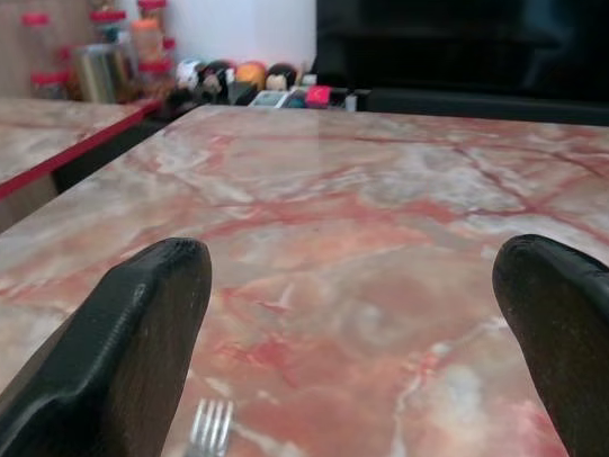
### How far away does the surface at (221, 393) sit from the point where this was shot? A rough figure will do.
0.32 m

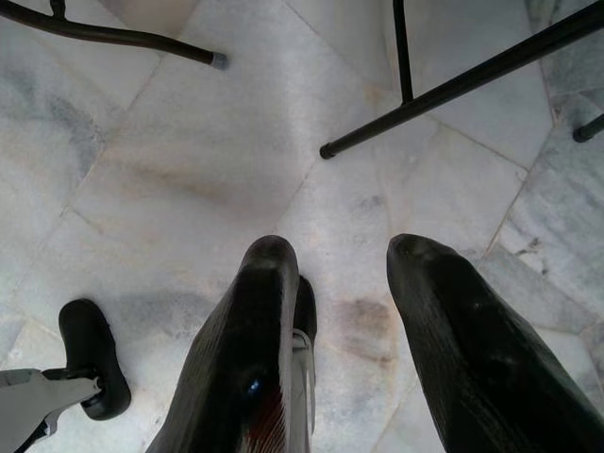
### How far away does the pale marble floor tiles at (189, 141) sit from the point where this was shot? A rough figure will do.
0.66 m

